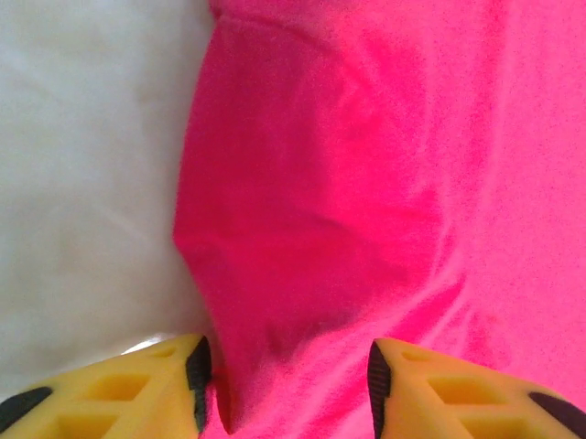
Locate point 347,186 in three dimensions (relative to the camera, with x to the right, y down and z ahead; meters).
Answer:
(0.020, -0.012, 0.117)

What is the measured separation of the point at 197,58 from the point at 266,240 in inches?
2.03

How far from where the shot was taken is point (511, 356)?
0.697ft

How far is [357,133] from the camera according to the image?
0.12 m

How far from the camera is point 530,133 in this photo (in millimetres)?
170

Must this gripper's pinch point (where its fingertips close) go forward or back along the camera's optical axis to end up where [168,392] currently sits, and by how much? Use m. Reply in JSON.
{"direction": "back", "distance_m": 0.027}

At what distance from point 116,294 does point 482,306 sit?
17.0 cm

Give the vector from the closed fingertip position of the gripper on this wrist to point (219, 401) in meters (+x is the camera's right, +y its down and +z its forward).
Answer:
(-0.020, 0.017, 0.009)

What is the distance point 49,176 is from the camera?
0.260 feet

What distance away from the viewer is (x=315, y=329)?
0.12 metres

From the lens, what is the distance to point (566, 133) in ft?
0.61

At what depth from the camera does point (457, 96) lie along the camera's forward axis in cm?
13.9

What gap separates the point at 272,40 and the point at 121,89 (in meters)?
0.04

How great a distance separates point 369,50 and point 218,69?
0.163 feet

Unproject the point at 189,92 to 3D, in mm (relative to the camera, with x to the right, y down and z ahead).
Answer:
(-24, -32, 90)

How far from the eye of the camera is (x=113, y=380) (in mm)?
72

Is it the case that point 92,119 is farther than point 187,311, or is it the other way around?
point 187,311

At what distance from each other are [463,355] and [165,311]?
0.15 metres

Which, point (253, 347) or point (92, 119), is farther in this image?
point (253, 347)

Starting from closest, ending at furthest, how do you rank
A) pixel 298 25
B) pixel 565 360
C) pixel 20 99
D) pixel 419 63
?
pixel 20 99 → pixel 298 25 → pixel 419 63 → pixel 565 360

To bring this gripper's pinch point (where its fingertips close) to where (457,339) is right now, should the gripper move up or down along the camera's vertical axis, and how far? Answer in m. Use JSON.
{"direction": "down", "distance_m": 0.023}

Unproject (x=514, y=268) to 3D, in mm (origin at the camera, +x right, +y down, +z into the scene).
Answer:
(122, 25, 192)

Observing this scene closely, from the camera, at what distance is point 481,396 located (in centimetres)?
6.9

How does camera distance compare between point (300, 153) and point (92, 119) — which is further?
point (300, 153)

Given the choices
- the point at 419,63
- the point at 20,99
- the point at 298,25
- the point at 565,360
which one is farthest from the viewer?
the point at 565,360

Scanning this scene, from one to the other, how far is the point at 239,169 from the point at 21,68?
0.05 m

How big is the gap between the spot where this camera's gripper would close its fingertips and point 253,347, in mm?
15
